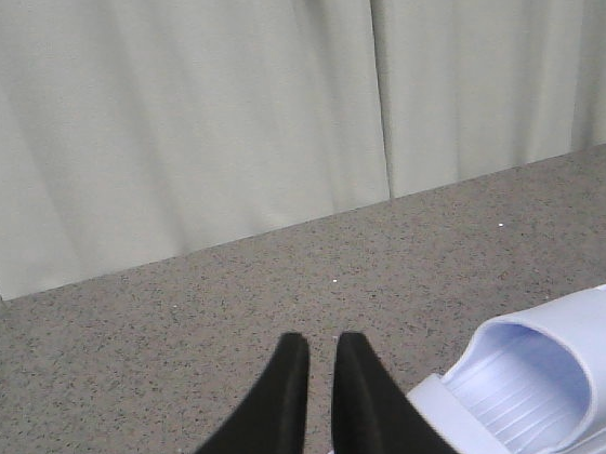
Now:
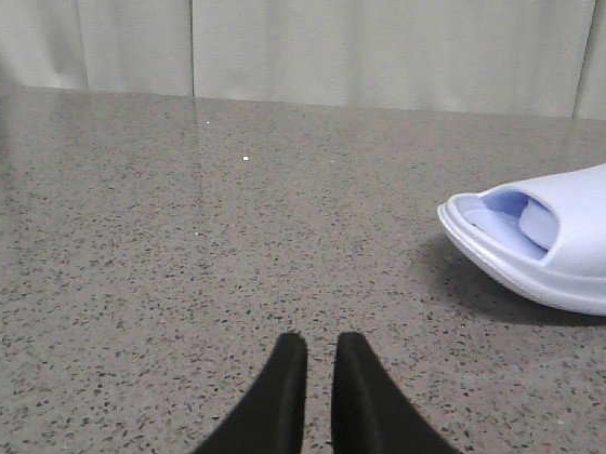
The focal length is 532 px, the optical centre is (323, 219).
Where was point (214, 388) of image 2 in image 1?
out of view
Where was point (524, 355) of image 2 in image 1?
out of view
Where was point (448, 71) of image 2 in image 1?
[266, 193]
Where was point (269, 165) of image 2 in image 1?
[110, 421]
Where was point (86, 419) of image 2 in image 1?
out of view
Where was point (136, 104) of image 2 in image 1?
out of view
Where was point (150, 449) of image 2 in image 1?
out of view
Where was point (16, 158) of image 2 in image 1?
out of view
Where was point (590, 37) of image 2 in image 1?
[384, 130]
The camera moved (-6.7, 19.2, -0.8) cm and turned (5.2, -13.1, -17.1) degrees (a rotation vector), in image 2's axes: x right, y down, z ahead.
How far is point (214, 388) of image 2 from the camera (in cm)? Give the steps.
In image 1: out of view, so can't triangulate
Estimated depth ≈ 21.0 cm
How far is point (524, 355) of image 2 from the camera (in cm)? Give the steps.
In image 1: out of view, so can't triangulate
Estimated depth ≈ 23.7 cm
